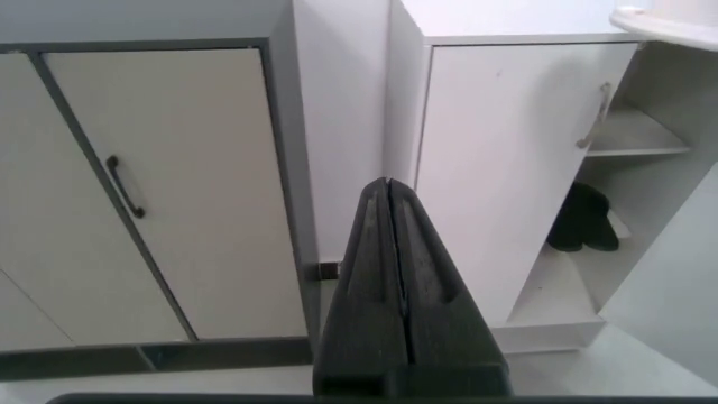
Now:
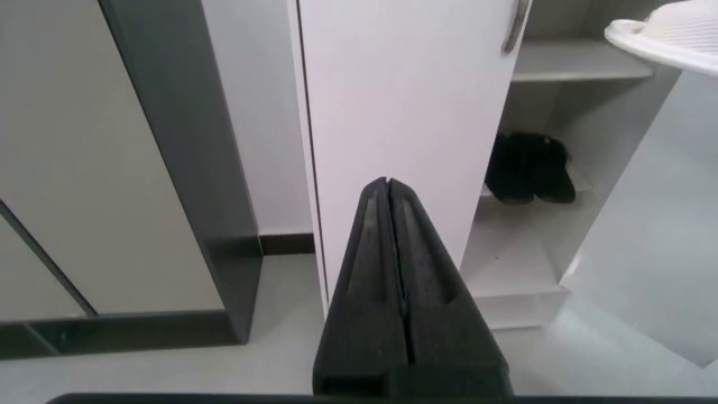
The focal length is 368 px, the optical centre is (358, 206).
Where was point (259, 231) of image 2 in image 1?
[320, 259]
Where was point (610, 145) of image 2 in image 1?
[652, 203]
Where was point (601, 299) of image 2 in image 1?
[638, 331]
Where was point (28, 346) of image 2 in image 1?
[131, 363]
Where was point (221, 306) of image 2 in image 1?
[305, 333]
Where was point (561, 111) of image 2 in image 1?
[602, 163]
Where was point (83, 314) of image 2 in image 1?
[186, 339]
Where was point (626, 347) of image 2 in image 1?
[655, 370]
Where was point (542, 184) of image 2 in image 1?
[590, 234]
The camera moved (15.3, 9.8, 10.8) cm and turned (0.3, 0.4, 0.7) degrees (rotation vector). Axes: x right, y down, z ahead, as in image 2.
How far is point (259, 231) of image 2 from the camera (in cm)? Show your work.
Match in image 1: (320, 259)
Lens distortion: small
Without the rotation = (320, 259) rotated by (-0.3, -0.4, -0.7) degrees = (318, 261)
Disparity in x = 318 - 259 = 59 px
Pixels from centre = 318 - 358 = -40 px
Depth = (focal length · move right - pixels from centre · move ahead) / disparity = (368 · 15.3 - (-40) · 10.8) / 59 = (5630.4 - (-432)) / 59 = 6062.4 / 59 = 102.8 cm
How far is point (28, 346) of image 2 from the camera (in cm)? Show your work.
Match in image 1: (131, 363)
Lens distortion: small
Without the rotation = (131, 363) rotated by (-0.3, -0.4, -0.7) degrees = (129, 369)
Disparity in x = 129 - 28 = 101 px
Pixels from centre = 129 - 358 = -229 px
Depth = (focal length · move right - pixels from centre · move ahead) / disparity = (368 · 15.3 - (-229) · 10.8) / 101 = (5630.4 - (-2473.2)) / 101 = 8103.6 / 101 = 80.2 cm
